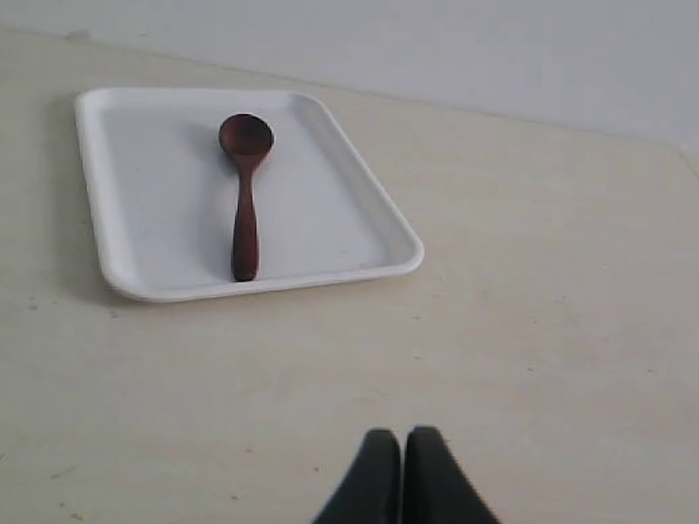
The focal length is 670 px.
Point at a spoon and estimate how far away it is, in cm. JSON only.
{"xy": [246, 139], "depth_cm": 50.8}
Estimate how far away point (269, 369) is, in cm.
35.2
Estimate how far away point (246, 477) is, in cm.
30.0
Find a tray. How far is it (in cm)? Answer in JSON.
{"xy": [159, 173], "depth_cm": 47.2}
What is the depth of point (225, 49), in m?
0.63
